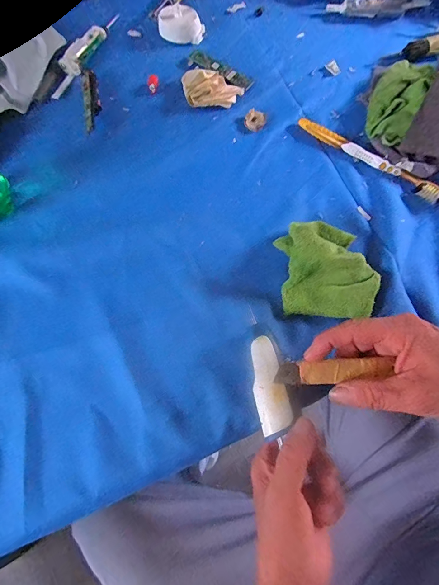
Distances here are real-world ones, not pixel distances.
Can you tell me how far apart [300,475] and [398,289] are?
200 millimetres

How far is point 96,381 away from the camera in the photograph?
0.321 m

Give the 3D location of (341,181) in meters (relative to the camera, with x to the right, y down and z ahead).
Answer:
(0.138, -0.125, 0.383)

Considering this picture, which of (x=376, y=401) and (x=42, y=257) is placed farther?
(x=42, y=257)

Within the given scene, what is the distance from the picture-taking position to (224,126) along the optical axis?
414 mm

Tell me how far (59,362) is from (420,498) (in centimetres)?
40.0

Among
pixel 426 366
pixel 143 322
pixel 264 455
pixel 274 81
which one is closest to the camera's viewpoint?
pixel 426 366

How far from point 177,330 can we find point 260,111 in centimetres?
28.7

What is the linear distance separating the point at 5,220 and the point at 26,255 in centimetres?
5.6

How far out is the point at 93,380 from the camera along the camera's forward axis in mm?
321

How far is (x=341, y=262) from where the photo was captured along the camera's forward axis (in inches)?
12.58

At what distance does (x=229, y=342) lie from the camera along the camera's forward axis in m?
0.327

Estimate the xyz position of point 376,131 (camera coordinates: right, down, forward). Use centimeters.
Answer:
(18.1, -18.5, 39.0)

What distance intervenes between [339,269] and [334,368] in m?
0.099

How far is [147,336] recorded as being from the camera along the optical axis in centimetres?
33.2

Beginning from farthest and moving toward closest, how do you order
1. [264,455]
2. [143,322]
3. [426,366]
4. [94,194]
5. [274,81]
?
[274,81] → [94,194] → [143,322] → [264,455] → [426,366]

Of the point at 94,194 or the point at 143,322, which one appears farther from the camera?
the point at 94,194

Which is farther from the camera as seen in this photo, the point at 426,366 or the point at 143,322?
the point at 143,322

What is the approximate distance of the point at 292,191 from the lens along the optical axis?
0.386 meters

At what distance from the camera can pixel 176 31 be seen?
458 millimetres

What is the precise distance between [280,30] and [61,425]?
0.562 meters

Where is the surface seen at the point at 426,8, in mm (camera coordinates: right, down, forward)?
(281, -386, 461)

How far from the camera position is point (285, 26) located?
0.473 metres
